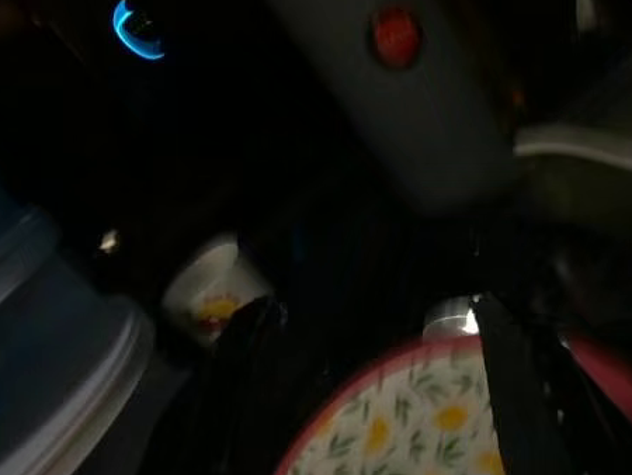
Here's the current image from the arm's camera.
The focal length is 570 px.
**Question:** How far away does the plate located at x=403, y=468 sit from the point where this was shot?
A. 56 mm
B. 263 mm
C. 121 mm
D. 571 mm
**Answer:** B

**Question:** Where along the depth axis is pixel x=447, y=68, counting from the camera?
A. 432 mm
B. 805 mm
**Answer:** A

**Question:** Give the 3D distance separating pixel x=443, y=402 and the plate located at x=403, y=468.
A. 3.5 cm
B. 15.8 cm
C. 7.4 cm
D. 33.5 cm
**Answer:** A

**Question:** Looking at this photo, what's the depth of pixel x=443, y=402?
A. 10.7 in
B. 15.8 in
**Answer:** A

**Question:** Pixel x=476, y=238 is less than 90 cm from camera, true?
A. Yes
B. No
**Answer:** A

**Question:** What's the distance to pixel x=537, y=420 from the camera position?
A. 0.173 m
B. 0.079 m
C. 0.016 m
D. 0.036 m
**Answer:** B

